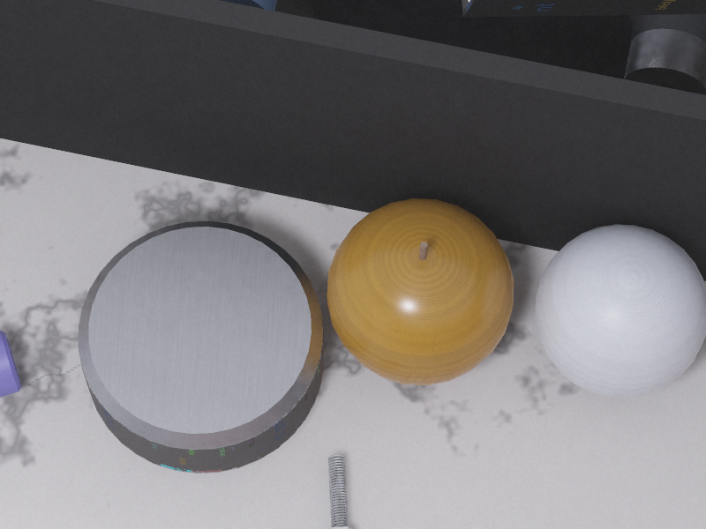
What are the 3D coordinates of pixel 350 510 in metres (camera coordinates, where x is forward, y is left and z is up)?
(0.744, 0.001, -0.086)

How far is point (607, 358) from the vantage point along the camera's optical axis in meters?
0.717

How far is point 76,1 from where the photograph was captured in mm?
691

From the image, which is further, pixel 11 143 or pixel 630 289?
pixel 11 143

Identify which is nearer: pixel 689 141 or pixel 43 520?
pixel 689 141

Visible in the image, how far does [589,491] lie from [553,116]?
0.141 m

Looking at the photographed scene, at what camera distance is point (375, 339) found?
721mm

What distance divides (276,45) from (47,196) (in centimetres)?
14.5

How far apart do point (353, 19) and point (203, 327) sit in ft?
0.502

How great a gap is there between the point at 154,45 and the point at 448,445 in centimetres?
17.6

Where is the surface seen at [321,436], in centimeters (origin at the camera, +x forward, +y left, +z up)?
(75.5, 1.1, -6.1)

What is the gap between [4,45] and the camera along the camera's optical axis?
2.397 feet

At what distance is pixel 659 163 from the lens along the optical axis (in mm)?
704

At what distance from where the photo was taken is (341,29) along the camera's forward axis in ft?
2.242

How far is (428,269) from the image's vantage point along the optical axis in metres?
0.715

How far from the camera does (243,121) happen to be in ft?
2.438

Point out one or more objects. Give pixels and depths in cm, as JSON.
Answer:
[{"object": "ball", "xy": [621, 310], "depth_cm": 71.2}, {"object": "can", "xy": [202, 346], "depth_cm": 73.1}]
